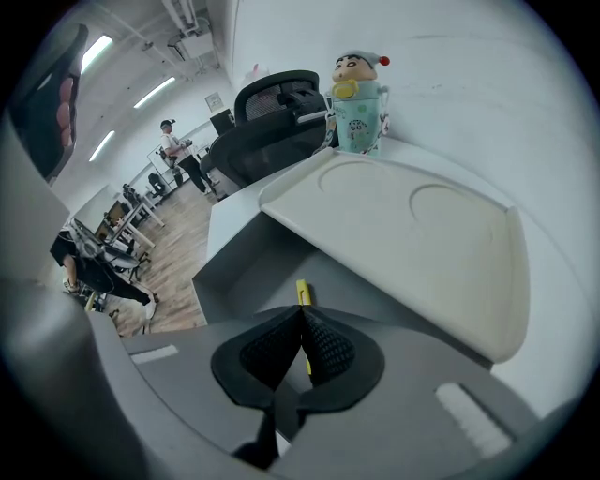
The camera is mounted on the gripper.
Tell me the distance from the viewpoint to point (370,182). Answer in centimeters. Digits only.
13.3
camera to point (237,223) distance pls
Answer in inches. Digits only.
10.9
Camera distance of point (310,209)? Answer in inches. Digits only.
5.2
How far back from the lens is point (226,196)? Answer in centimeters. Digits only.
137.6
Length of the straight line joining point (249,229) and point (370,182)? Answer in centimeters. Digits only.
14.3
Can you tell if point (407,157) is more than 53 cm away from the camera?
No.
